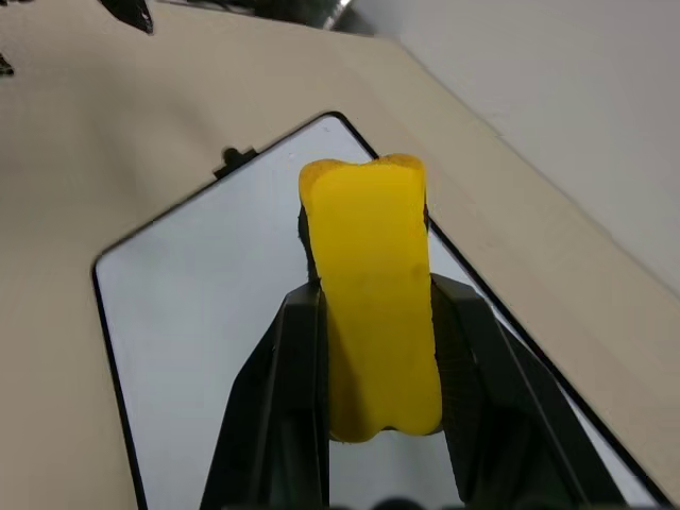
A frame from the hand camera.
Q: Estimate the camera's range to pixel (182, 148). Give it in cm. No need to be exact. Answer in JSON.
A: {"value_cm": 37}
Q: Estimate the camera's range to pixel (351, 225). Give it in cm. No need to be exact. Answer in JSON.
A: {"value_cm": 9}
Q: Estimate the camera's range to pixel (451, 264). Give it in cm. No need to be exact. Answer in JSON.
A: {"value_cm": 20}
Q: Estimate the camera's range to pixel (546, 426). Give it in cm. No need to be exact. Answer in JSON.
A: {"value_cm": 6}
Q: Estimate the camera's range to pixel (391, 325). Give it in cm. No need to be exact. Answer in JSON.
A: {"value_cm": 8}
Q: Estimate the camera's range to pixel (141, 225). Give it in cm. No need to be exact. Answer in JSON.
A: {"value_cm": 31}
